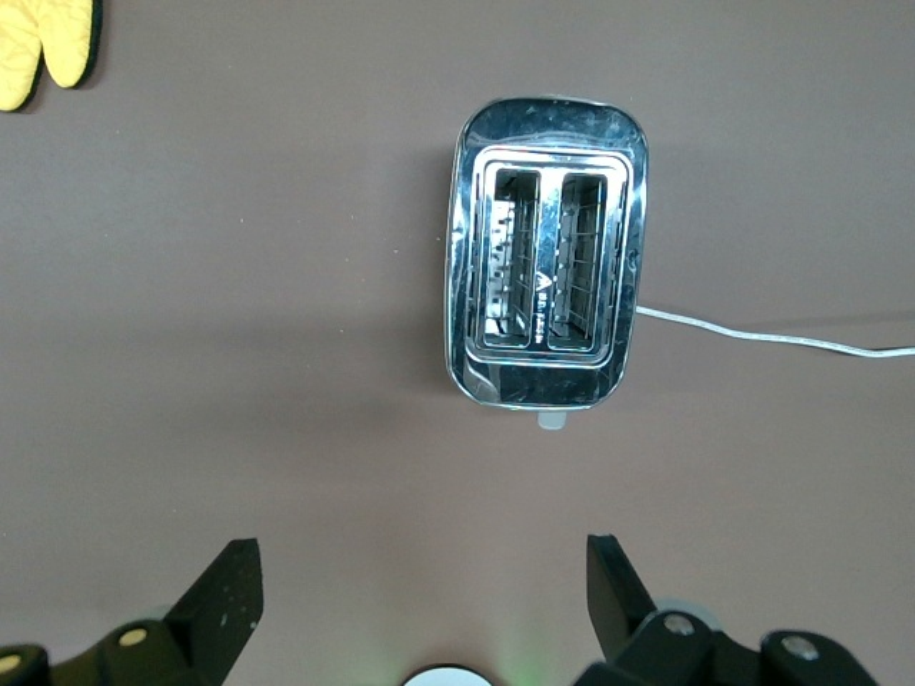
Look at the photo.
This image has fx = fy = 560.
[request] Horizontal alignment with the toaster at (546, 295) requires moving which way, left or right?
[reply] right
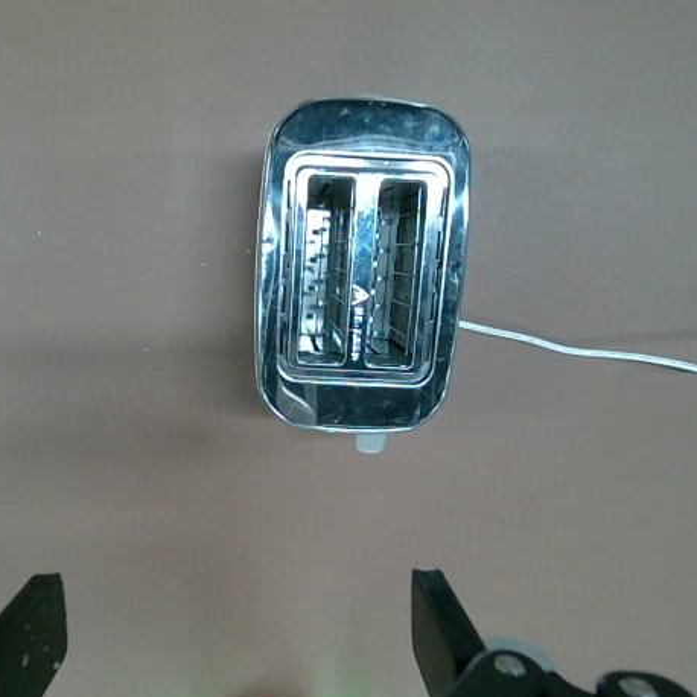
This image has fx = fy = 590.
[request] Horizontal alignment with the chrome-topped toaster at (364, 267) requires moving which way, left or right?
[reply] right
